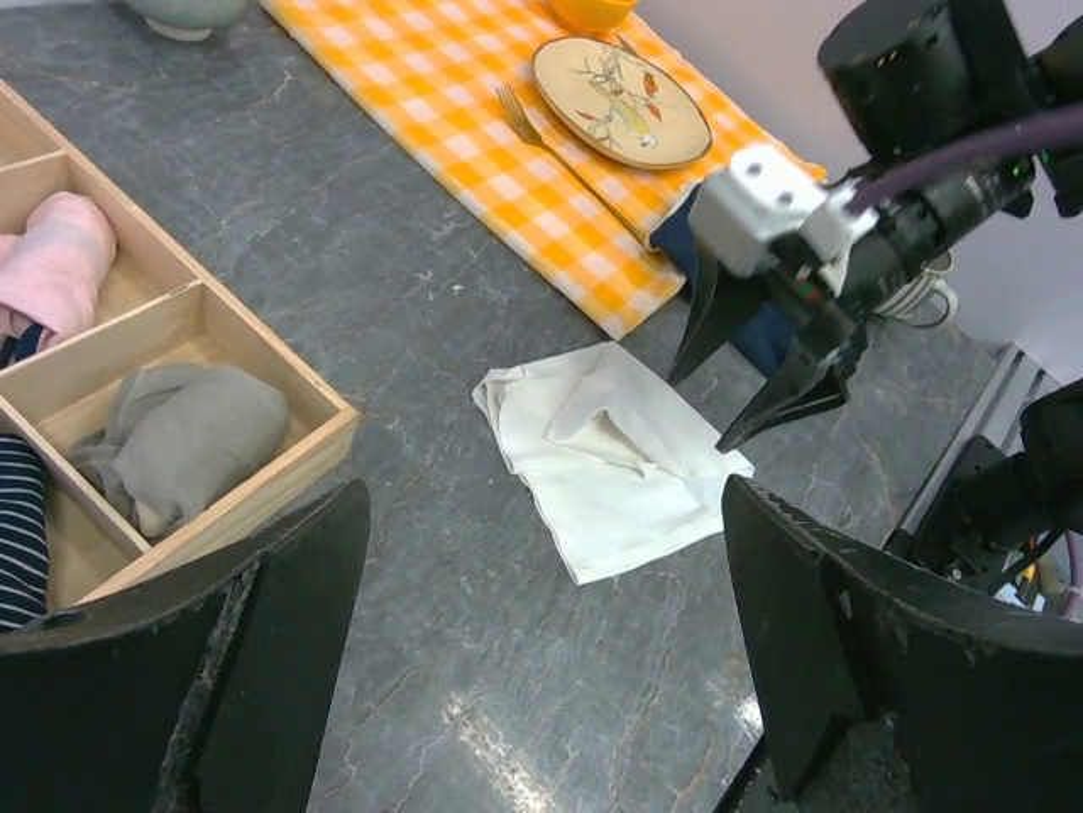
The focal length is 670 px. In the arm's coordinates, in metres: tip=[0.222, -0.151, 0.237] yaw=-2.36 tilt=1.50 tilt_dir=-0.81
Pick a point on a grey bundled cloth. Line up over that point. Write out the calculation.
Grey bundled cloth: at (193, 431)
Where the gripper would land: (391, 700)
Error right in the picture: about -0.111 m
Error up in the picture: about 0.092 m
Picture right, in the arm's axes = (cos(yaw), sin(yaw)) = (cos(-2.36), sin(-2.36)) = (-0.710, -0.704)
Picture up, in the arm's axes = (-sin(yaw), cos(yaw)) = (0.704, -0.710)
Move = error right * picture right + error up * picture up = -0.111 * (-0.710, -0.704) + 0.092 * (0.704, -0.710) = (0.144, 0.013) m
Goal = tip + move = (0.222, -0.151) + (0.144, 0.013) = (0.366, -0.138) m
Length of the move = sqrt(0.144^2 + 0.013^2) = 0.145 m
Already lined up (within 0.02 m)? 0.145 >= 0.02, so no
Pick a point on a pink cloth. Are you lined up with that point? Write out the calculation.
Pink cloth: at (54, 266)
Where the gripper would land: (391, 700)
Error right in the picture: about -0.201 m
Error up in the picture: about 0.177 m
Picture right, in the arm's axes = (cos(yaw), sin(yaw)) = (cos(-2.36), sin(-2.36)) = (-0.710, -0.704)
Picture up, in the arm's axes = (-sin(yaw), cos(yaw)) = (0.704, -0.710)
Move = error right * picture right + error up * picture up = -0.201 * (-0.710, -0.704) + 0.177 * (0.704, -0.710) = (0.267, 0.016) m
Goal = tip + move = (0.222, -0.151) + (0.267, 0.016) = (0.489, -0.135) m
Length of the move = sqrt(0.267^2 + 0.016^2) = 0.267 m
Lined up (within 0.02 m)? 0.267 >= 0.02, so no
